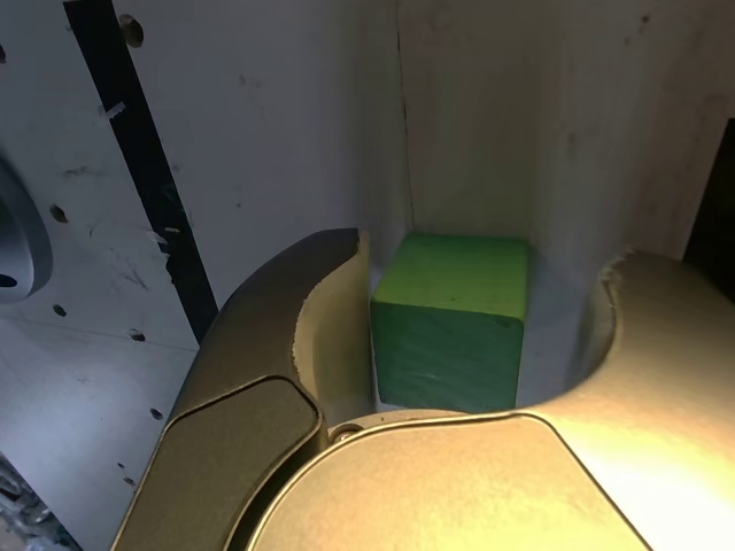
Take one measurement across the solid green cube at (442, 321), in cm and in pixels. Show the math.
Physical span ≈ 3.8 cm
Edges: (371, 317), (522, 327)
Span in the image = √((522 - 371)² + (327 - 317)²) = 151 px
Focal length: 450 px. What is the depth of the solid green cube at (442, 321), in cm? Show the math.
Distance = focal length × physical span / span in the image = 450 × 3.8 / 151 = 11.3 cm
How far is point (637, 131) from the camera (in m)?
0.112
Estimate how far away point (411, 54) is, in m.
0.120
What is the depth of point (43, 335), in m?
0.265
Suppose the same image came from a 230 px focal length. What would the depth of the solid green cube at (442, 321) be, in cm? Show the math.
Distance = focal length × physical span / span in the image = 230 × 3.8 / 151 = 5.8 cm
